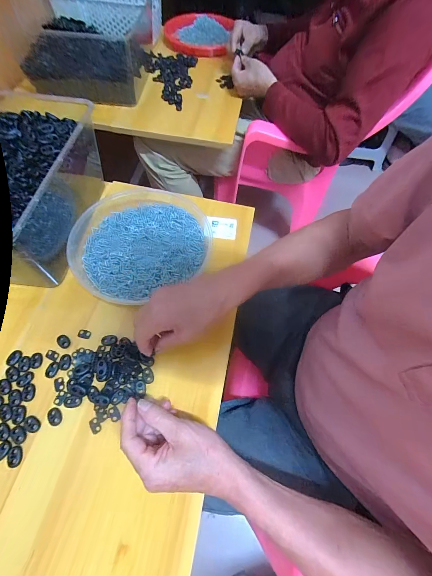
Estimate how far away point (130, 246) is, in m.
0.428
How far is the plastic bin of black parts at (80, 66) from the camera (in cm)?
62.6
